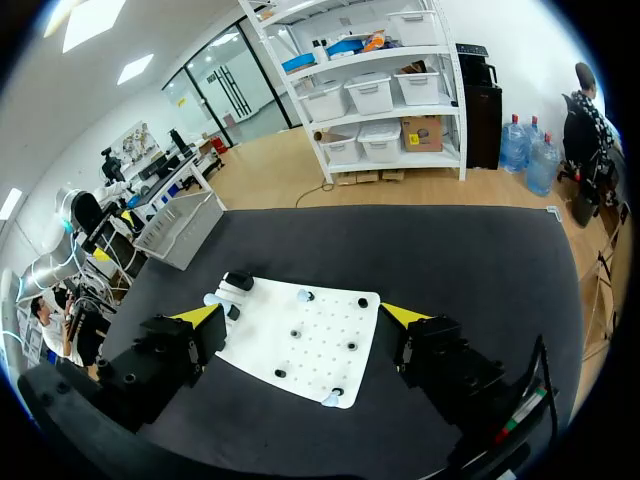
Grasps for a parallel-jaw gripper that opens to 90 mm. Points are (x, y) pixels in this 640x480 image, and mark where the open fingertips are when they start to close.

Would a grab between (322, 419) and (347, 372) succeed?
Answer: Yes

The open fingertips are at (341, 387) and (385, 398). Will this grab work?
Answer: No

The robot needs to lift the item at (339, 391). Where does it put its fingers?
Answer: [[321, 391], [350, 401]]

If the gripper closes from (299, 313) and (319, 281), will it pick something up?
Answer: Yes

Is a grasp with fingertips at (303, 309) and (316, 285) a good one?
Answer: Yes

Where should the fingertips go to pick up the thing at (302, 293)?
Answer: [[300, 305], [311, 286]]

